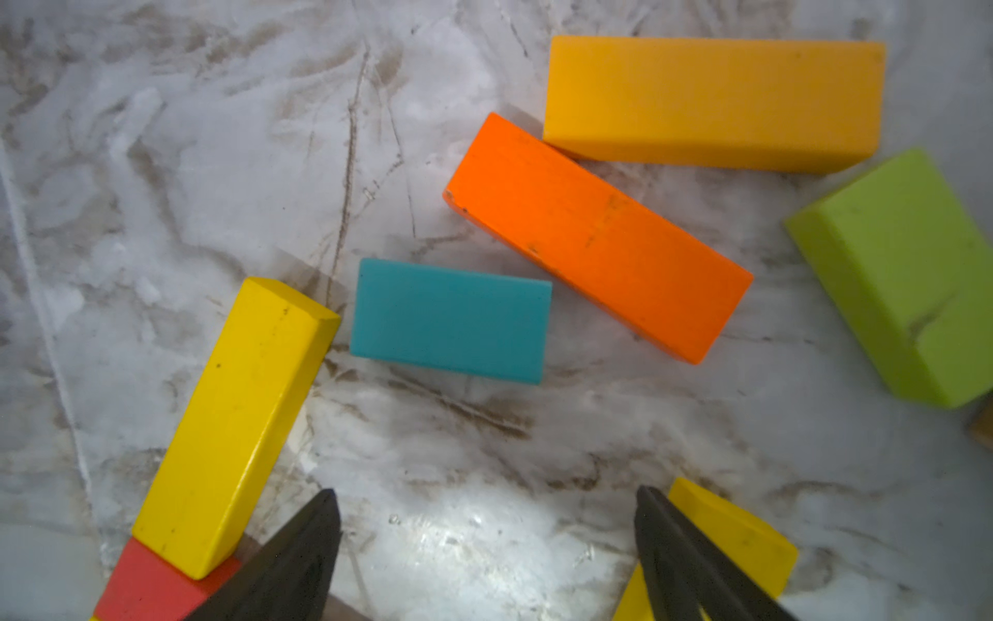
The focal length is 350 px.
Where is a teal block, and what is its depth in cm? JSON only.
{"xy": [451, 319], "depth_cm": 10.5}
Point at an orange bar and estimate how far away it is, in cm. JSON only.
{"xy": [597, 237], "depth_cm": 10.2}
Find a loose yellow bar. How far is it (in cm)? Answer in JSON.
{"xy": [740, 537], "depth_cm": 9.4}
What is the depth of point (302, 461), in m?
0.125
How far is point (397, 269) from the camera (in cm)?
10.7
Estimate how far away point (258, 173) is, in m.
0.129
